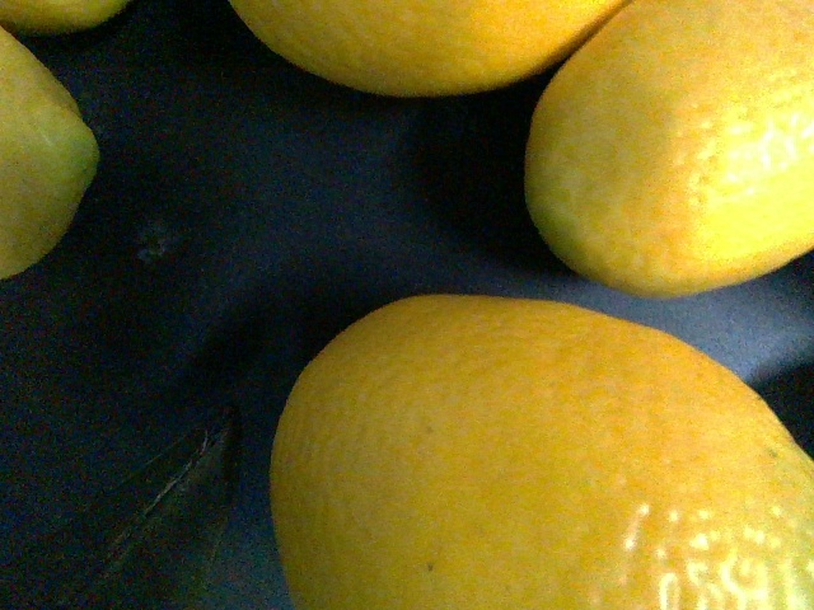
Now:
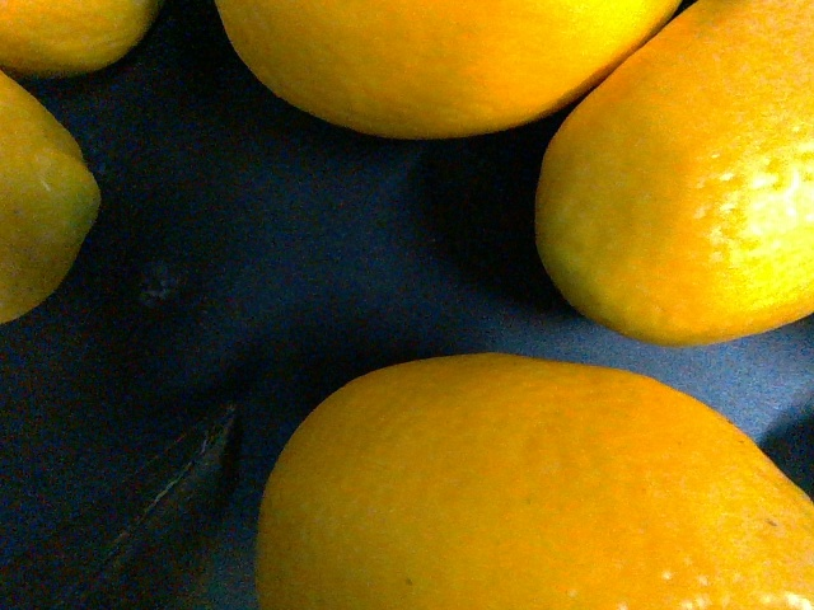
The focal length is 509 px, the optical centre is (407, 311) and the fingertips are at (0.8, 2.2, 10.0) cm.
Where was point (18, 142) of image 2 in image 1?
[17, 95]
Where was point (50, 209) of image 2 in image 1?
[49, 161]
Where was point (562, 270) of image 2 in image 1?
[549, 221]
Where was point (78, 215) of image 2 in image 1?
[77, 168]
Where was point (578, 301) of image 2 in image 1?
[563, 252]
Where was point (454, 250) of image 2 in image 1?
[447, 207]
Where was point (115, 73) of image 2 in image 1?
[110, 30]
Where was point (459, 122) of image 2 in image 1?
[451, 78]
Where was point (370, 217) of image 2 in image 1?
[366, 175]
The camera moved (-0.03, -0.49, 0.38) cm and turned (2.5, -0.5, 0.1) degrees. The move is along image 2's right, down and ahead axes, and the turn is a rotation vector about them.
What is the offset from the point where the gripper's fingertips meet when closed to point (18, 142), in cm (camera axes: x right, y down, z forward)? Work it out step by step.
Same point in image 1: (17, 95)
Lens distortion: small, but the point shifts too little to triangulate reliably
Depth ≈ 8.7 cm
Right of the camera = (x − centre x) × depth / focal length = (18 − 407) × 8.7 / 509 = -6.6 cm
Down from the camera = (y − centre y) × depth / focal length = (142 − 311) × 8.7 / 509 = -2.9 cm
From the fingertips = (right, down, depth) − fingertips = (-6.6, -2.9, 8.7) − (0.8, 2.2, 10.0) = (-7.4, -5.1, -1.3) cm
Between the fingers? no
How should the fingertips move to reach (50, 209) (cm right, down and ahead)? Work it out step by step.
Same point in image 1: (49, 161)
Lens distortion: small
With the camera's turn undone = (49, 161) rotated by (-2.5, 0.5, -0.1) degrees = (59, 186)
Shift in y = 186 − 209 = -23 px
Pixels from centre = 186 − 311 = -125 px
Depth = (focal length × move down − pixels from centre × move ahead) / shift = (509 × (-0.49) − (-125) × 0.38) / (-23) = (-249.41 − (-47.5)) / (-23) = -201.91 / (-23) = 8.8 cm
Right of the camera = (x − centre x) × depth / focal length = (50 − 407) × 8.8 / 509 = -6.2 cm
Down from the camera = (y − centre y) × depth / focal length = (209 − 311) × 8.8 / 509 = -1.8 cm
From the fingertips = (right, down, depth) − fingertips = (-6.2, -1.8, 8.8) − (0.8, 2.2, 10.0) = (-7.0, -4.0, -1.2) cm
Between the fingers? no
